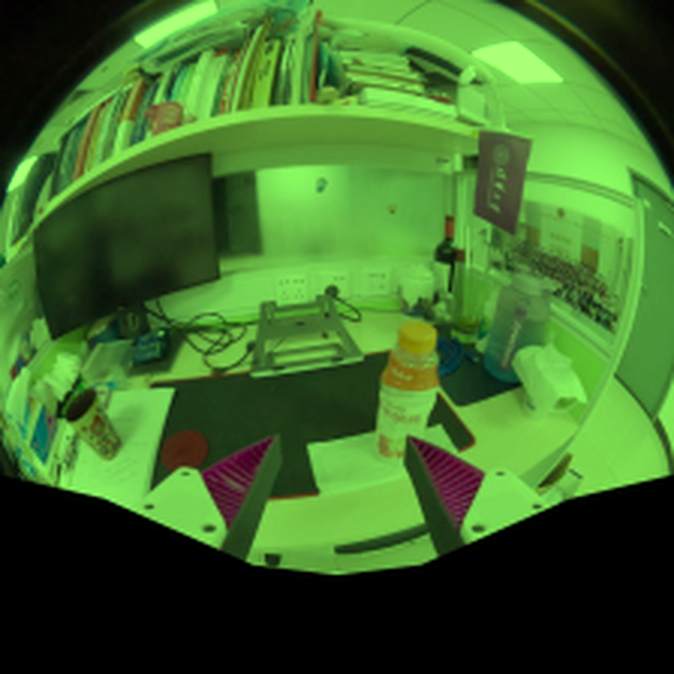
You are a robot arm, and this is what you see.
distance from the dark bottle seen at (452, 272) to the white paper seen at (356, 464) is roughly 57.5 centimeters
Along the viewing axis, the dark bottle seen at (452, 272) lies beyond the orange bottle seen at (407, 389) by 41.9 centimeters.
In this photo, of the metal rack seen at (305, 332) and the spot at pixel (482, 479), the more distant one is the metal rack seen at (305, 332).
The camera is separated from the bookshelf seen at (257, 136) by 39.7 centimeters.
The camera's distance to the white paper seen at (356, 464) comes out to 32.7 centimeters.
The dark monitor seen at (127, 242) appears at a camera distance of 41.9 centimeters.
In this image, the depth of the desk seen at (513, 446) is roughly 31.5 centimeters.
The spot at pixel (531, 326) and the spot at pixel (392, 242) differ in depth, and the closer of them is the spot at pixel (531, 326).
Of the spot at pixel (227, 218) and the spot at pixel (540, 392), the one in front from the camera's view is the spot at pixel (540, 392).
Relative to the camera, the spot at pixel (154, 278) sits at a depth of 49.9 centimeters.
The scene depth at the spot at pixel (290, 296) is 69.6 centimeters.
